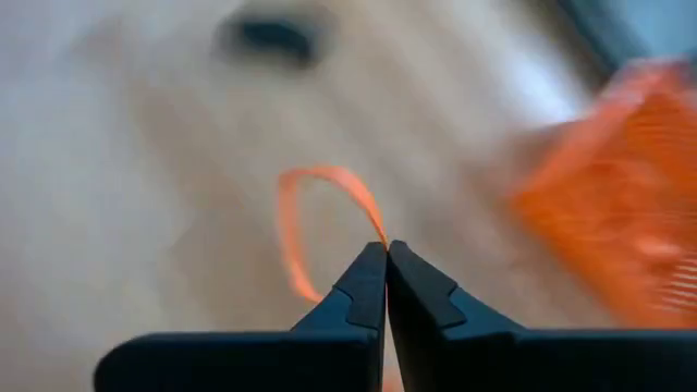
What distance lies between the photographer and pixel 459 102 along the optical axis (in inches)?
8.93

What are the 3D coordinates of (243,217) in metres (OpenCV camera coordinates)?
(-0.060, 0.011, 0.189)

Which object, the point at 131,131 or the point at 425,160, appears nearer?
the point at 131,131

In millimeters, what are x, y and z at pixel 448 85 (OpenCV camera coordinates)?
(59, -71, 227)

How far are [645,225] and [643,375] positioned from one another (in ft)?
0.819

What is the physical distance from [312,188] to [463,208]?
0.093 metres

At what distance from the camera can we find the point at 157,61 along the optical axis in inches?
7.48

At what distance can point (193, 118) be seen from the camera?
0.190m

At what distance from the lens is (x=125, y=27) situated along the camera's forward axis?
0.189m

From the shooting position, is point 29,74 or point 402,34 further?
point 402,34

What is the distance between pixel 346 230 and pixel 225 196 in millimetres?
68

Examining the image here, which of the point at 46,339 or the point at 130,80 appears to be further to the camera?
the point at 130,80

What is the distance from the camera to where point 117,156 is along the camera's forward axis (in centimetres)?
18.0

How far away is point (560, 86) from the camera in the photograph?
245 millimetres

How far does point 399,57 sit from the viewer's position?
222 mm

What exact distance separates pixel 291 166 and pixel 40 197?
12.2 centimetres

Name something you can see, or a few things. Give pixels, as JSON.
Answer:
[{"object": "orange rubber band", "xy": [316, 212]}]

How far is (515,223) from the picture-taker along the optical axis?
0.736 feet
